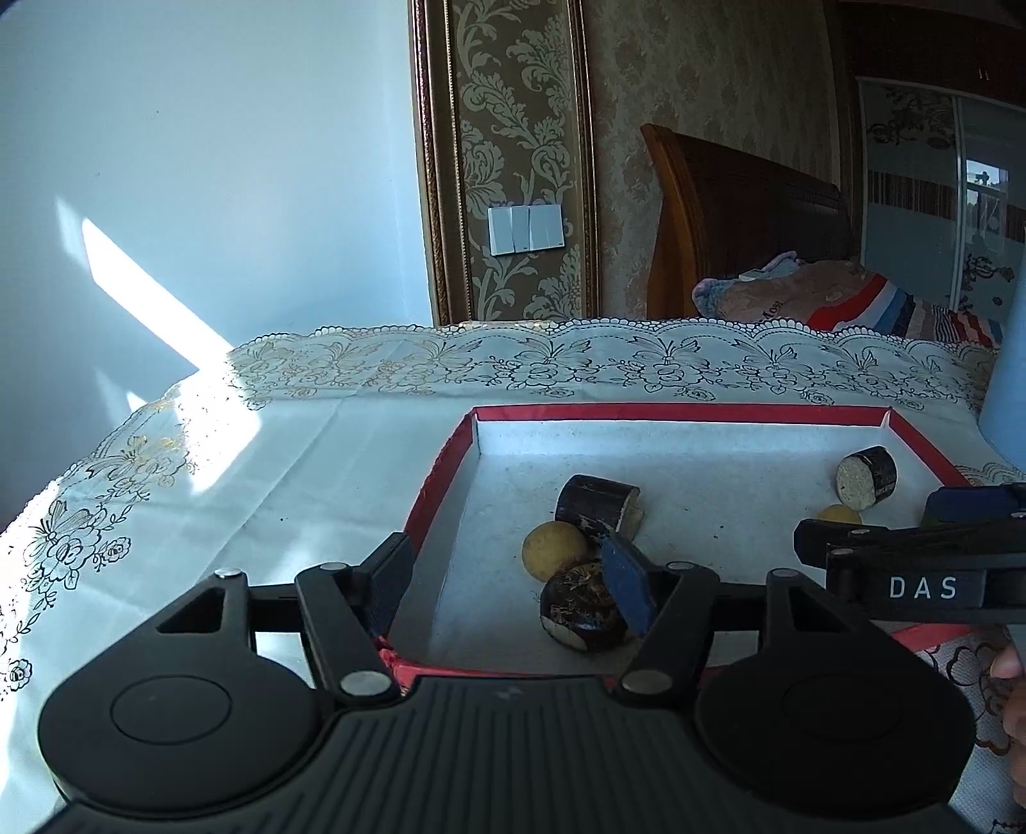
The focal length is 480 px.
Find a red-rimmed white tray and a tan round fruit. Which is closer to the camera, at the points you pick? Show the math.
Red-rimmed white tray: pixel (728, 479), depth ≈ 27.2 cm
Tan round fruit: pixel (553, 545), depth ≈ 20.6 cm
Comparison: 20.6 < 27.2
Closer: tan round fruit
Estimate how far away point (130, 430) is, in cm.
39.2
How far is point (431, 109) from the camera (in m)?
0.65
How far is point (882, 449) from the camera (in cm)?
22.6
